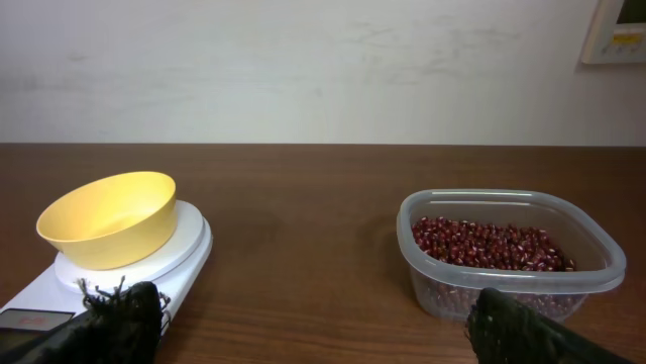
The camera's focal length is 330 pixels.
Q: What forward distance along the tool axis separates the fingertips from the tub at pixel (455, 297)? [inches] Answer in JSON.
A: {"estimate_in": 4.8}
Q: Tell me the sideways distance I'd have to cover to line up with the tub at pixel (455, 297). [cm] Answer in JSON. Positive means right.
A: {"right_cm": 10.5}
